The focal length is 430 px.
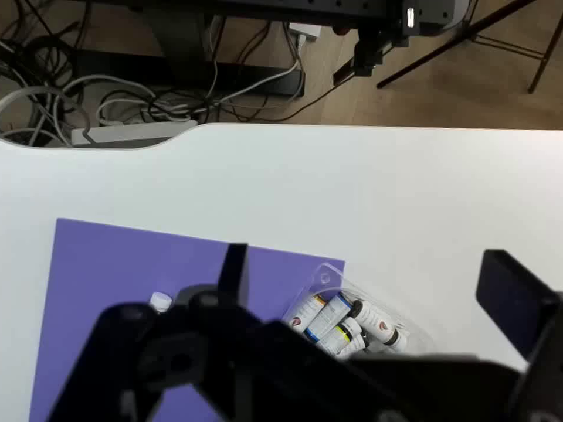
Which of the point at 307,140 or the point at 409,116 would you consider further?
the point at 409,116

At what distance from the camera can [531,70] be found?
4.828 ft

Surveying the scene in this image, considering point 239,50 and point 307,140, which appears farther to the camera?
point 239,50

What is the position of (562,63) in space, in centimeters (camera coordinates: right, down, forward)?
(97.2, -51.4, 148.8)

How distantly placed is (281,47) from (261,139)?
915 mm

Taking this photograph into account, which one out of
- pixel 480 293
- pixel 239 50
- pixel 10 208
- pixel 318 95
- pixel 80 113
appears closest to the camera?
pixel 480 293

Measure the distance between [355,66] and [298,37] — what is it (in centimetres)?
83.6

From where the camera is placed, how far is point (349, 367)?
8.4 centimetres

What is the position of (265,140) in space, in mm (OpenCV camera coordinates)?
(-18, -79, 487)

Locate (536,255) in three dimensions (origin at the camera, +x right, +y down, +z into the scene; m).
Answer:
(0.327, 0.057, 0.549)

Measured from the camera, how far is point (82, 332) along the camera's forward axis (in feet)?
1.554

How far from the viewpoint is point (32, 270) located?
46.3cm

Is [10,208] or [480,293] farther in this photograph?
[10,208]

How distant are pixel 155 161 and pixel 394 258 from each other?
30.1 centimetres

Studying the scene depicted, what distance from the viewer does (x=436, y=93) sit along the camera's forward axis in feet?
4.689

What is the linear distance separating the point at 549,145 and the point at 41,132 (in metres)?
1.089

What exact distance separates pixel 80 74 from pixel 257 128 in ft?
2.830

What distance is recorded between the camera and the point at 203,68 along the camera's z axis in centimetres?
111.9

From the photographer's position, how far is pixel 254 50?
1290 millimetres

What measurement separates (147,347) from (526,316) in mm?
109

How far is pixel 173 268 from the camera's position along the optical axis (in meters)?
0.482

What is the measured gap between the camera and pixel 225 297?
0.118 m

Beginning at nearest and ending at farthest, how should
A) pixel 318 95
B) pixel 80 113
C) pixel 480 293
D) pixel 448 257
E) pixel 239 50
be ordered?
pixel 480 293
pixel 448 257
pixel 80 113
pixel 239 50
pixel 318 95
